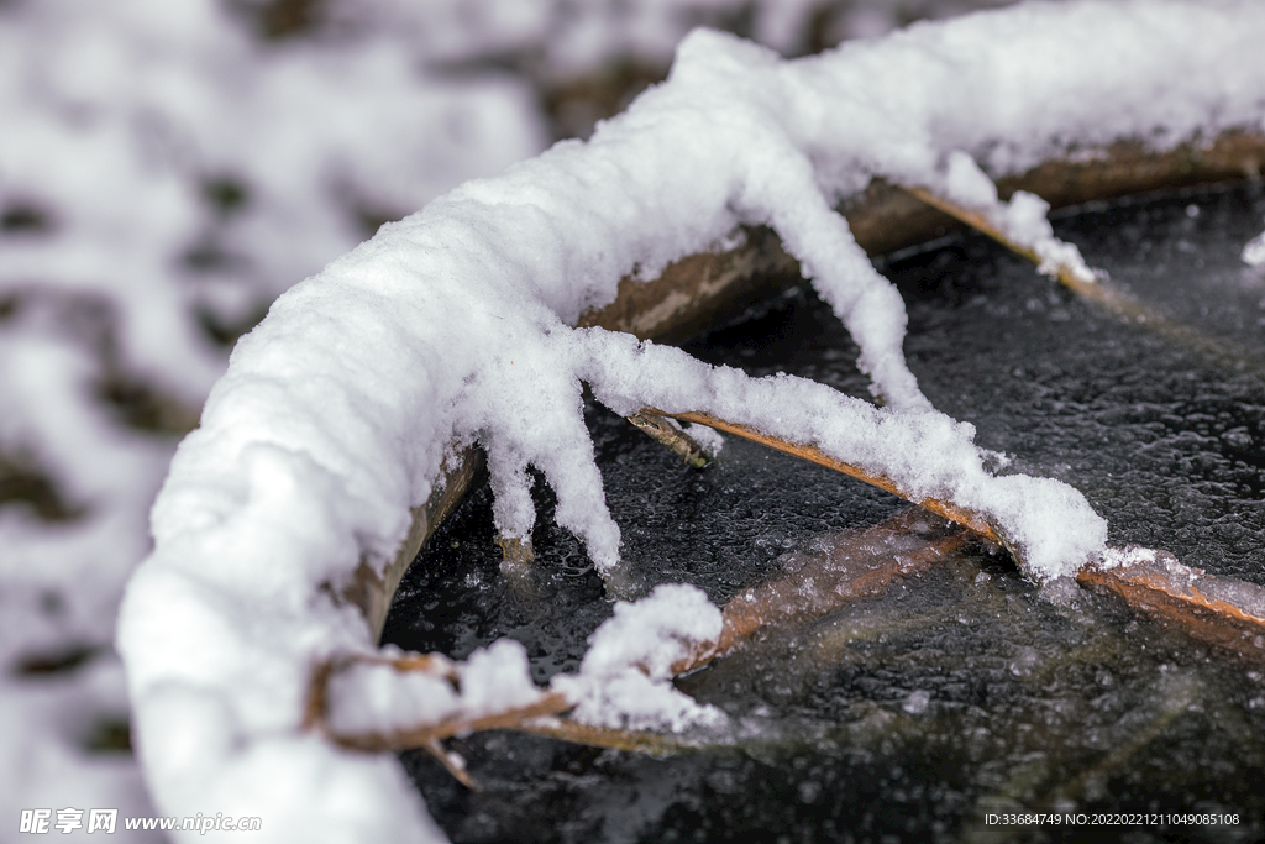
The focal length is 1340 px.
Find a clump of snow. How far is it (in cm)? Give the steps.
Pixel: (645, 664)
Edge pixels: (592, 723), (704, 595)
Span in the image = √((704 - 592)² + (723 - 595)²) = 170 px
True span ≈ 5.7 cm
Depth = focal length × true span / span in the image = 1340 × 5.7 / 170 = 44.9 cm
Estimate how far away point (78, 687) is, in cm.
66.1
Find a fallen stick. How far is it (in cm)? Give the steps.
Pixel: (845, 470)
Edge pixels: (643, 412), (1002, 540)
Span in the image = √((1002 - 643)² + (540 - 412)²) = 381 px
True span ≈ 14.9 cm
Depth = focal length × true span / span in the image = 1340 × 14.9 / 381 = 52.4 cm
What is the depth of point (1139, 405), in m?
0.599
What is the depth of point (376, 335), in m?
0.463
